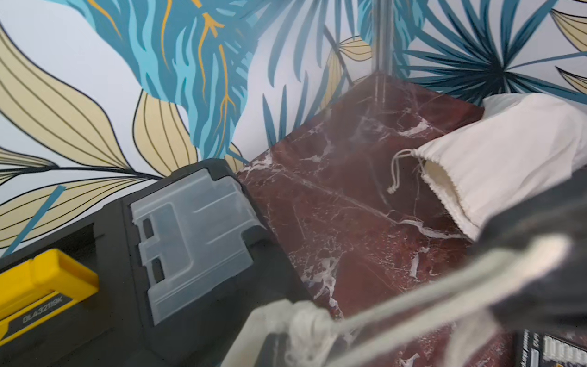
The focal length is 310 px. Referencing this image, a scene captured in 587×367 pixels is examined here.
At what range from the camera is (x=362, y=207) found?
49.6 centimetres

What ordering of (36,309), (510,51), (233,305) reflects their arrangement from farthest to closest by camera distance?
(510,51), (36,309), (233,305)

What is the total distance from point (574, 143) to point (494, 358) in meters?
0.27

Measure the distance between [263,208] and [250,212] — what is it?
240 mm

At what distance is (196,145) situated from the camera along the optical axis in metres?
0.53

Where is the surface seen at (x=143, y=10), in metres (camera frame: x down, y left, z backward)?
(-0.211, 0.195, -0.399)

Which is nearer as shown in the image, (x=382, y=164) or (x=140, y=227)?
(x=140, y=227)

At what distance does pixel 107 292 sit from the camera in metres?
0.26

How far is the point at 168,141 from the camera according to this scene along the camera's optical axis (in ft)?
1.63

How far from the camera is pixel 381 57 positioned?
2.510 ft

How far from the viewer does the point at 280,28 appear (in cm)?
55.4

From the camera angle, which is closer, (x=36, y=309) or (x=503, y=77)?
(x=36, y=309)

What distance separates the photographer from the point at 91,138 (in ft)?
1.38

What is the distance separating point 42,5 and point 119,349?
1.127 ft

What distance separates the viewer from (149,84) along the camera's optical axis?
1.453 ft

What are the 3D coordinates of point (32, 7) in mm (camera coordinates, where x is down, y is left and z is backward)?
(-176, 279, -329)

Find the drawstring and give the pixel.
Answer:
[427,322]

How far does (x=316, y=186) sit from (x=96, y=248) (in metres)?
0.34
